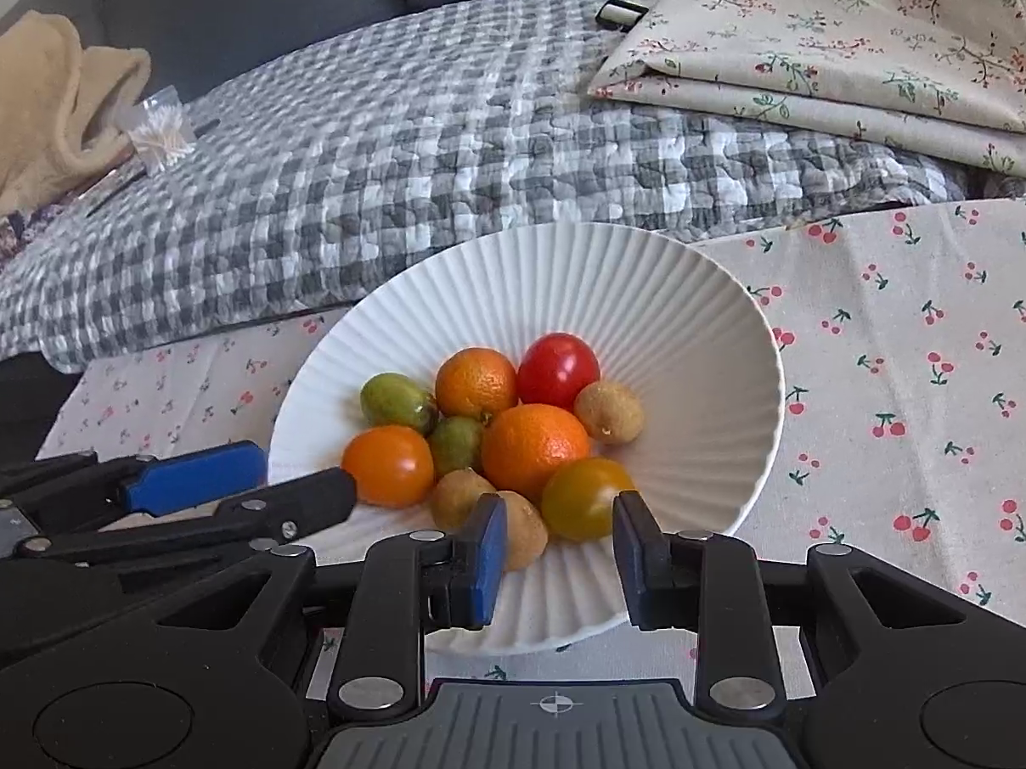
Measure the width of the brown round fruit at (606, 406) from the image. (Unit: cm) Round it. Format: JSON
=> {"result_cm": 2}
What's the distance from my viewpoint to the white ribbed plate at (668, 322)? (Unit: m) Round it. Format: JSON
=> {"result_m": 0.28}
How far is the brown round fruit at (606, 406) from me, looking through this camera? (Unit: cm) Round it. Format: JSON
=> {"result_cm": 24}
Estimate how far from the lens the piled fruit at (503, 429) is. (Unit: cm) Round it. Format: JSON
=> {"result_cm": 23}
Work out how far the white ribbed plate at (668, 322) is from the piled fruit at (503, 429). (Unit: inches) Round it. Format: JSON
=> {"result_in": 4}
